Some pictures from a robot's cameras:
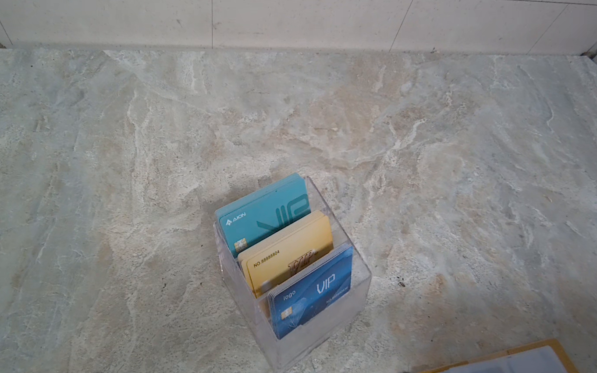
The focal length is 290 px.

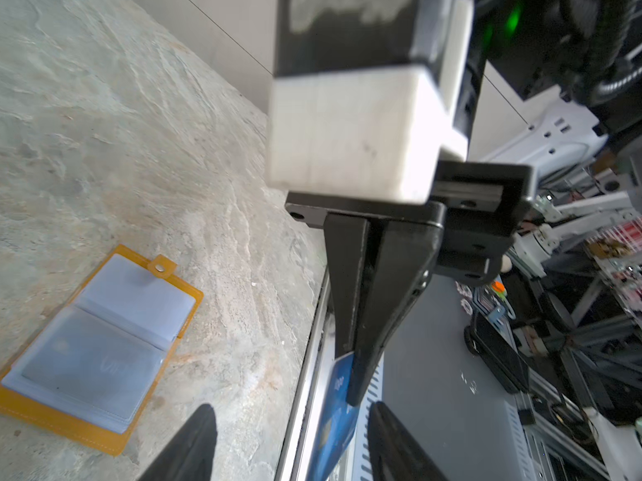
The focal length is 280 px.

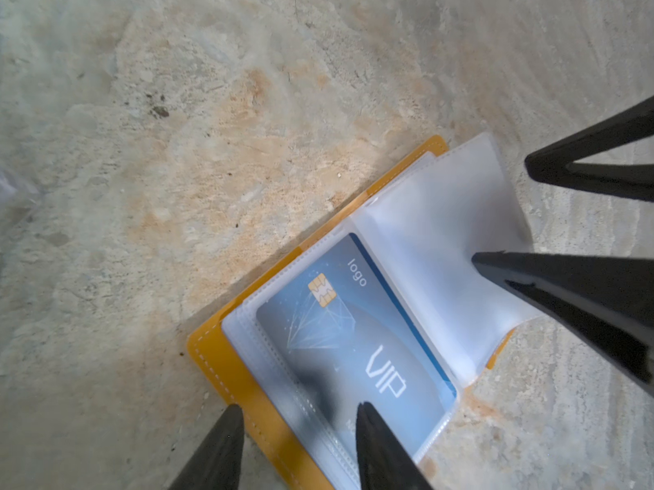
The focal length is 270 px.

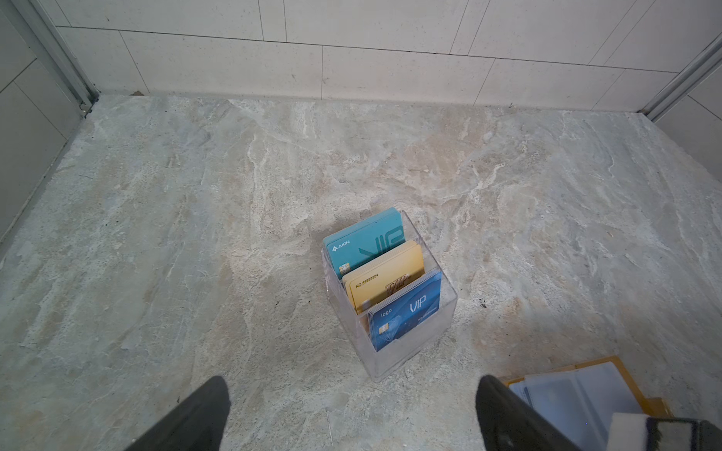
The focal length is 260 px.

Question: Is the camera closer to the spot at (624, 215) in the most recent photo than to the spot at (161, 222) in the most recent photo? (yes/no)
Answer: no

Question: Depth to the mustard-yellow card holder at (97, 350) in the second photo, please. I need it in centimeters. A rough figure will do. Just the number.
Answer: 22

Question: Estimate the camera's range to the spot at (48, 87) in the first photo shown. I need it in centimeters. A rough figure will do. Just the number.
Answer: 36

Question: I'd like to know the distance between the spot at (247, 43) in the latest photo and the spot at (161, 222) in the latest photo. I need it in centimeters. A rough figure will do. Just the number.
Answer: 32

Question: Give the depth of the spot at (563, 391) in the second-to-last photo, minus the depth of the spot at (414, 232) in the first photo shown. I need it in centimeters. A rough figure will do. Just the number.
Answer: -19

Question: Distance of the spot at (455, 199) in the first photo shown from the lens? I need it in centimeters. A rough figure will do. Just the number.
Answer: 41

